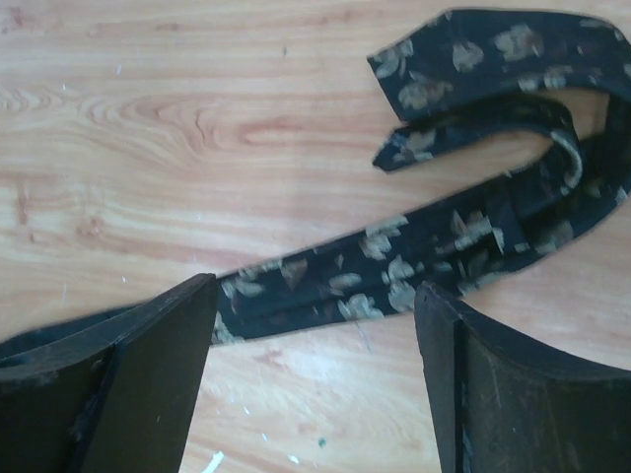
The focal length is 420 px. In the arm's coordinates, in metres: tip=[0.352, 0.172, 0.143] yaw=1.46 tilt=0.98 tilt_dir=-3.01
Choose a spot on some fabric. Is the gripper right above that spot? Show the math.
Fabric: at (463, 73)
Where the gripper would land: (388, 273)
Gap right in the picture ≈ 0.049 m
Gap up in the picture ≈ 0.115 m
Picture right, in the arm's axes = (cos(yaw), sin(yaw)) = (cos(1.46), sin(1.46)) = (0.111, 0.994)
Picture up, in the arm's axes = (-sin(yaw), cos(yaw)) = (-0.994, 0.111)
Move = gap right × picture right + gap up × picture up = 0.049 × (0.111, 0.994) + 0.115 × (-0.994, 0.111) = (-0.109, 0.061) m
Target = tip + move = (0.352, 0.172) + (-0.109, 0.061) = (0.243, 0.233) m
Length of the move = √((-0.109)² + 0.061²) = 0.125 m
Lined up (within 0.02 m)? 0.125 ≥ 0.02, so no
